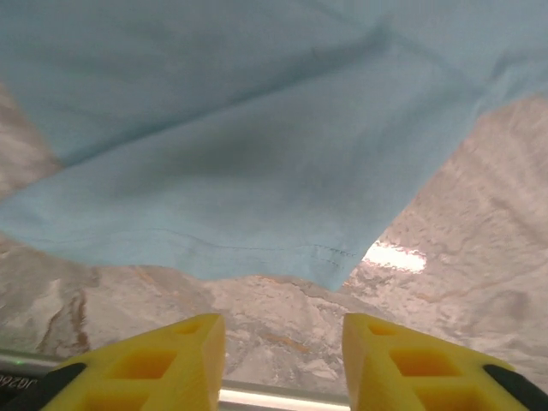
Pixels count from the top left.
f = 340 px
- tool tip to the blue cloth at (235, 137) along axis: 2.9 inches
- offset from gripper axis to the blue cloth: 0.8 inches to the left, 1.4 inches up
